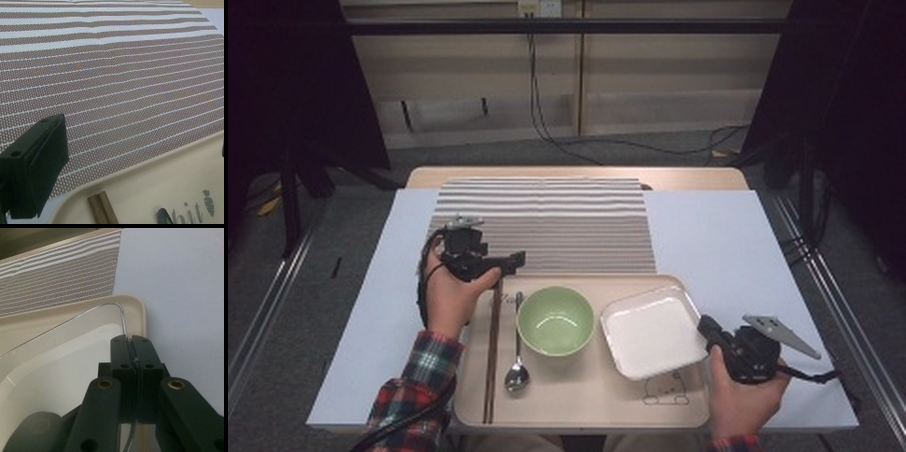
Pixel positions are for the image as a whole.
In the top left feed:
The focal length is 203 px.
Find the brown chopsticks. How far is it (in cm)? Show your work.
Position in the image: (102, 209)
Opposite edges: (92, 214), (111, 207)
Span in pixels = √((111 − 92)² + (214 − 207)²) = 20 px
Real span ≈ 1.4 cm
Depth = focal length × real span / span in pixels = 203 × 1.4 / 20 = 14.2 cm
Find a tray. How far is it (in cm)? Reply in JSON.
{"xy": [162, 186], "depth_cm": 16.4}
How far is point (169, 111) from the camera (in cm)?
21.5
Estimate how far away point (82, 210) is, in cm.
13.8
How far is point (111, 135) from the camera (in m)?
0.182
